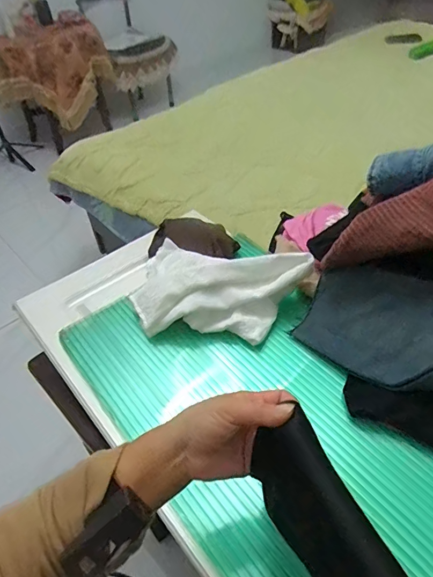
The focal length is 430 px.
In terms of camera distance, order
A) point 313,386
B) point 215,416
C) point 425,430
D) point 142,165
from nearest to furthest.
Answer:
point 215,416, point 425,430, point 313,386, point 142,165

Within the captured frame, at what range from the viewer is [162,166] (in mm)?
1166

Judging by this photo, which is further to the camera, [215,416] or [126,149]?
[126,149]

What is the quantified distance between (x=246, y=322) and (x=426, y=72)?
4.362 ft

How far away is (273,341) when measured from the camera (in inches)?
27.27

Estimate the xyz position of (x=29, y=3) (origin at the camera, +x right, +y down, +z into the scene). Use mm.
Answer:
(-840, -1282, 1938)

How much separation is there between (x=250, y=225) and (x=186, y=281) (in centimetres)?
34.4

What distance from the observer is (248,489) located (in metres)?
0.510

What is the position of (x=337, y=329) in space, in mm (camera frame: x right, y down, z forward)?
(183, 62, 649)

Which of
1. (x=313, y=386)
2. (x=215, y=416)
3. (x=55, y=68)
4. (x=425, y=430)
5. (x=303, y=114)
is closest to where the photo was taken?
(x=215, y=416)

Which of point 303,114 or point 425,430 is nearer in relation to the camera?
point 425,430

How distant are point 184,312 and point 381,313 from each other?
300mm

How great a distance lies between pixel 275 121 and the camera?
1.304 meters

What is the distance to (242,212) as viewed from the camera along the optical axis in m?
1.023

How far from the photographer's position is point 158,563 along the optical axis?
1.013 m

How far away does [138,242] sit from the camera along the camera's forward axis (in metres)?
0.887

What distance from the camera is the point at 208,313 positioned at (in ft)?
2.299

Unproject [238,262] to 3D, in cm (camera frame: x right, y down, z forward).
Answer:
(3.6, -4.2, 70.4)

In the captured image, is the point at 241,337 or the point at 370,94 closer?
the point at 241,337

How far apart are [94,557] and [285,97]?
1.403 metres

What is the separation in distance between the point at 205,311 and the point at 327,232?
0.276 m

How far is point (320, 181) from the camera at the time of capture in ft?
3.595

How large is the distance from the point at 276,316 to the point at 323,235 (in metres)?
0.193
